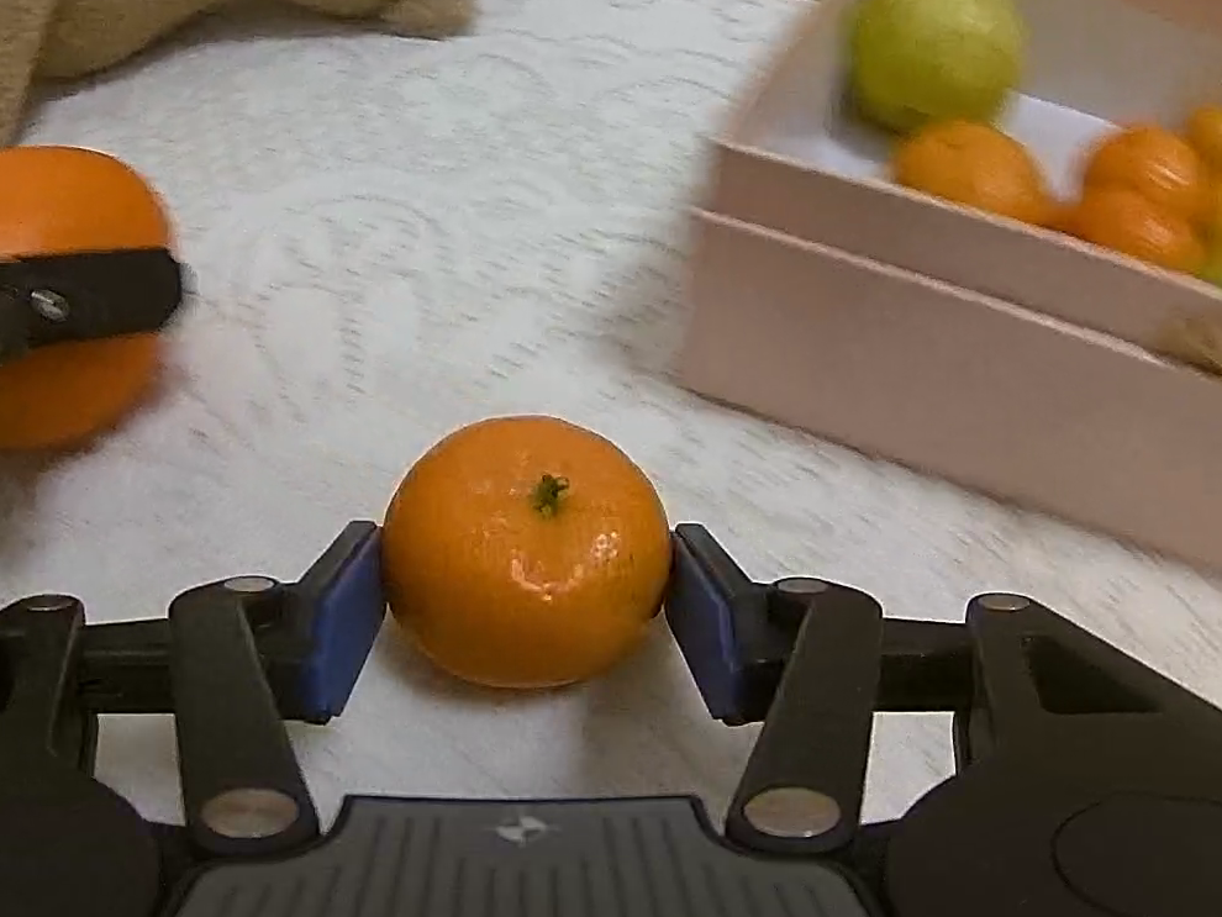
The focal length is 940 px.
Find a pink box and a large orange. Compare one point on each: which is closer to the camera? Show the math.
Pink box: pixel (988, 353), depth ≈ 17.5 cm
Large orange: pixel (521, 537), depth ≈ 12.6 cm
Compare the depths: 12.6 < 17.5
Answer: large orange
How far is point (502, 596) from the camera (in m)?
0.12
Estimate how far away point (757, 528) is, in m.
0.19
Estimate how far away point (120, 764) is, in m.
0.14
